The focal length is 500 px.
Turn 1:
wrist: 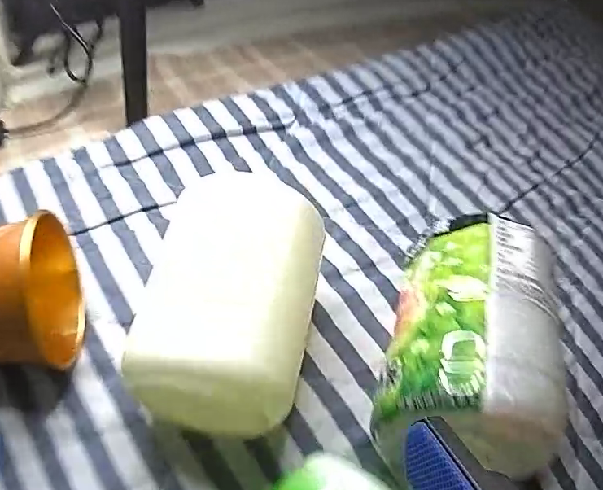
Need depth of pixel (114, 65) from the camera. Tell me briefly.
Pixel (114, 65) has a depth from the camera of 0.396 m.
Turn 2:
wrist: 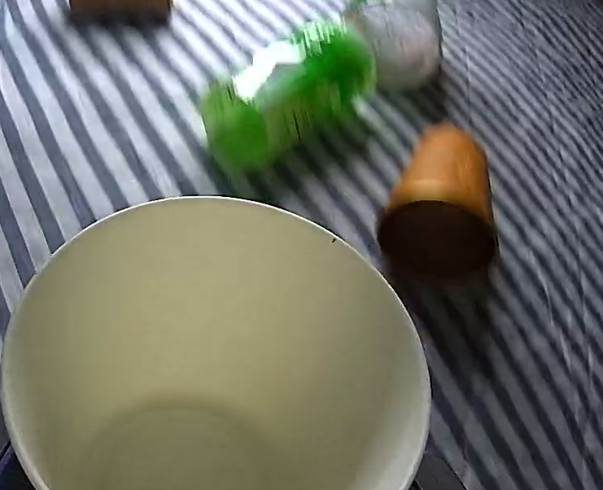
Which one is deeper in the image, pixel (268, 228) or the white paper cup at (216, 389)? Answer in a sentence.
Out of the white paper cup at (216, 389) and pixel (268, 228), the one further from the camera is the white paper cup at (216, 389).
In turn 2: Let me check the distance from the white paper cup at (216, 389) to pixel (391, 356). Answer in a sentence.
Pixel (391, 356) lies at a distance from the white paper cup at (216, 389) of about 0.056 m.
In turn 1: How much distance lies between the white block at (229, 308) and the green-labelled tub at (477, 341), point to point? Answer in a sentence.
The white block at (229, 308) and the green-labelled tub at (477, 341) sit about 0.096 m from each other.
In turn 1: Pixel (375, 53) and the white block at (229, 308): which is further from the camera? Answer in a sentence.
Of pixel (375, 53) and the white block at (229, 308), the one sitting further away is pixel (375, 53).
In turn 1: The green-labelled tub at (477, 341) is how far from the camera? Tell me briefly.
The depth of the green-labelled tub at (477, 341) is 0.182 m.
